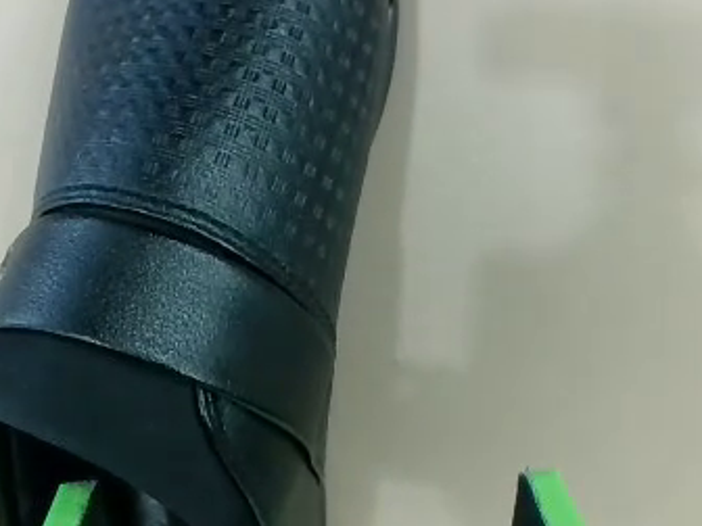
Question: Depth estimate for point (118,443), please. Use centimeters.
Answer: ~11.7 centimeters

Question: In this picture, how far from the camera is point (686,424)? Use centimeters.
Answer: ~19.5 centimeters

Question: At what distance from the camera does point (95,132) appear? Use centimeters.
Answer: ~13.6 centimeters

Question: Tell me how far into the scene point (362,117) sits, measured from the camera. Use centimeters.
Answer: ~15.6 centimeters

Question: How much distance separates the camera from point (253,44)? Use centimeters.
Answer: ~14.1 centimeters

